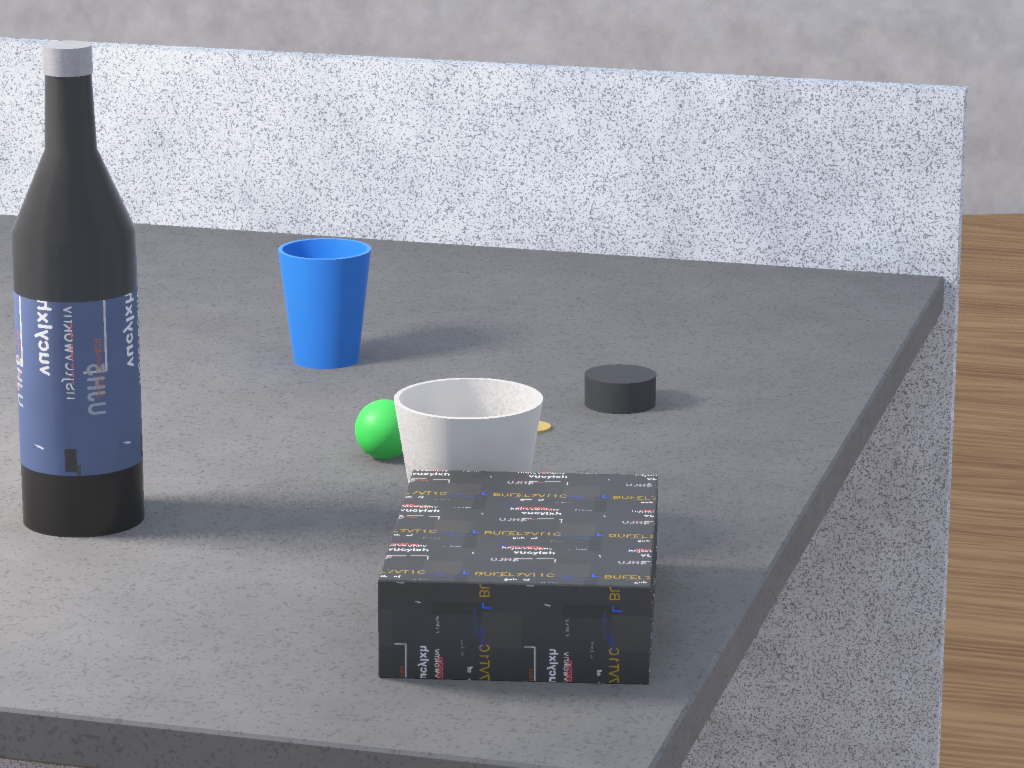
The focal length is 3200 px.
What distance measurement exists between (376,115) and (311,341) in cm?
42.8

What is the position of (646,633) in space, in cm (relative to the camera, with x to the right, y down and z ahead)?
(7.3, 13.5, 173.4)

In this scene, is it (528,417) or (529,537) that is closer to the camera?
(529,537)

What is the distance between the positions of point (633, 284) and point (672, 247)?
9.7cm

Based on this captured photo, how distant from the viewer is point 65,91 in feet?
6.33

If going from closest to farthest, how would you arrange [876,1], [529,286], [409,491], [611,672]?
[611,672], [409,491], [529,286], [876,1]

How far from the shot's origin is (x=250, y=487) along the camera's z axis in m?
2.08

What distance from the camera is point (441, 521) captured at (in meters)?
1.83

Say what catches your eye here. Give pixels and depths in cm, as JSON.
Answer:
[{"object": "bottle", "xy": [76, 323], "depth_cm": 194.4}, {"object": "box", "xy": [521, 578], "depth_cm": 173.9}]

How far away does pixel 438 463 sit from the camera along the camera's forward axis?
76.47 inches

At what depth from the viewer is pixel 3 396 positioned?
2284 millimetres

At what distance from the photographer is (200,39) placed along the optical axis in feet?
17.94

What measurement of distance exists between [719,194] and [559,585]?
0.98 metres

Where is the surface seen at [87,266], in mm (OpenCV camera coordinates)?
(-257, -71, 1937)

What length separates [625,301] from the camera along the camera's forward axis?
100.49 inches

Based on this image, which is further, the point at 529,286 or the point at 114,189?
the point at 529,286

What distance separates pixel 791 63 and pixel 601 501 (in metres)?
3.81

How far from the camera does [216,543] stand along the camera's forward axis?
6.468 feet
